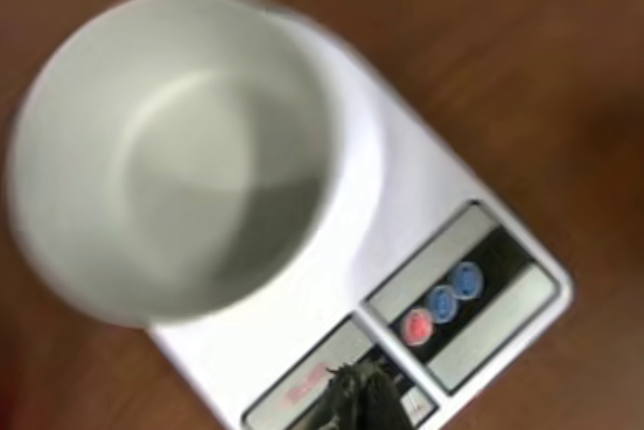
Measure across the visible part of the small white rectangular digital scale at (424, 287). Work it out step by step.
Actual size ≈ 15.4 cm
Opposite edges: (189, 382), (439, 139)
Size in the image = √((439 − 189)² + (382 − 139)²) = 349 px
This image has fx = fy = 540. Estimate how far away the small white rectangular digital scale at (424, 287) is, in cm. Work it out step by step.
Depth = focal length × actual size / size in the image = 540 × 15.4 / 349 = 23.8 cm
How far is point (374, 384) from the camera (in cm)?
8.4
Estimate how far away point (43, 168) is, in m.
0.196
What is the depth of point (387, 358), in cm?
23.0
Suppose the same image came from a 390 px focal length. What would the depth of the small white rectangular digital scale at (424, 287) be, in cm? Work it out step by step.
Depth = focal length × actual size / size in the image = 390 × 15.4 / 349 = 17.2 cm
